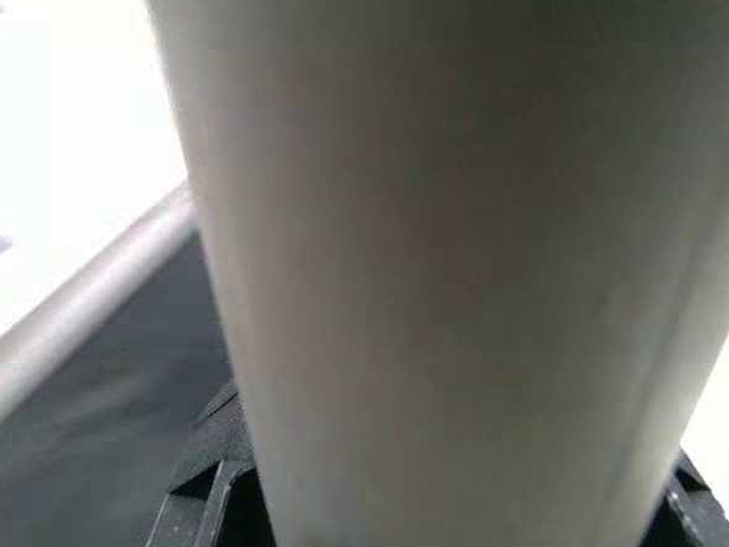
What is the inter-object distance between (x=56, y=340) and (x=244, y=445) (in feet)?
1.083

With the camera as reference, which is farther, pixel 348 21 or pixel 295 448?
pixel 295 448

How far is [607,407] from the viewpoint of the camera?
5.1 cm

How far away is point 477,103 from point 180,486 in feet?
0.200

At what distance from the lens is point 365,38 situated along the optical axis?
0.119 feet

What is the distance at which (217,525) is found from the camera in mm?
62

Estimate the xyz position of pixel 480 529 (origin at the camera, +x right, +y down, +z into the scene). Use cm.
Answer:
(1.4, 3.0, 5.9)

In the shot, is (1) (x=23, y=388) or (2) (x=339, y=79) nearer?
(2) (x=339, y=79)

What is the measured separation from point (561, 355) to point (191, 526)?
0.163ft

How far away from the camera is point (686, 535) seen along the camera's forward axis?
0.061 metres

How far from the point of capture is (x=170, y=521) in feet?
0.211

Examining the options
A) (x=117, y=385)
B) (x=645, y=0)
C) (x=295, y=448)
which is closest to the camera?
(x=645, y=0)

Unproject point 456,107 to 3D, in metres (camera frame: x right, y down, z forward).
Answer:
(0.007, -0.012, 0.037)

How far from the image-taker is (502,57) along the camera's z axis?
3.6 centimetres

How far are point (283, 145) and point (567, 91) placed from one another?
0.073 feet

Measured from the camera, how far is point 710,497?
0.064 metres

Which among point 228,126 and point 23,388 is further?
point 23,388

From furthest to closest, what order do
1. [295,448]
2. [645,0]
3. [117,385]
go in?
1. [117,385]
2. [295,448]
3. [645,0]

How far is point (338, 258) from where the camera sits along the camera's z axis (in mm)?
44

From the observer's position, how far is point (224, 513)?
0.207 ft

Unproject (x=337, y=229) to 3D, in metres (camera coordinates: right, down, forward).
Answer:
(-0.002, -0.004, 0.043)

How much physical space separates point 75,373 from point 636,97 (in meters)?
0.345
